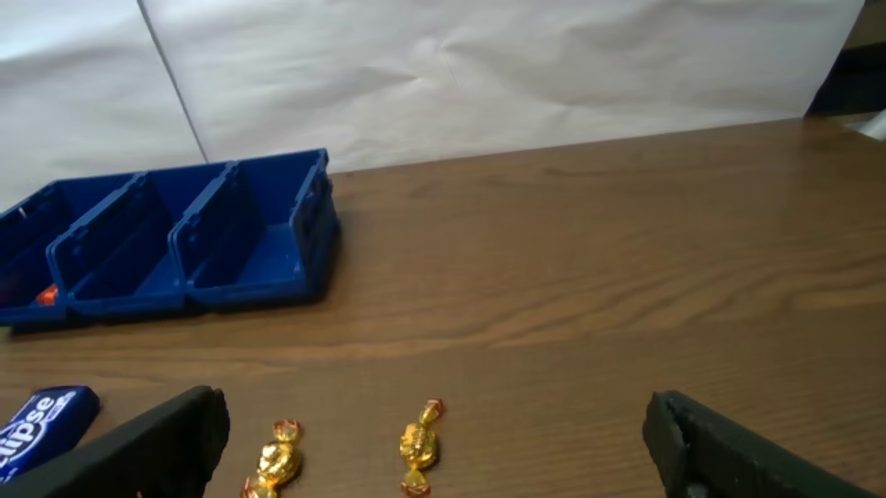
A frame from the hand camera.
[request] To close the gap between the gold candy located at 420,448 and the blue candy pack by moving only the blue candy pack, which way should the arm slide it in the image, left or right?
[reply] right
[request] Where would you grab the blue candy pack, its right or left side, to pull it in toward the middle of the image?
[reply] right
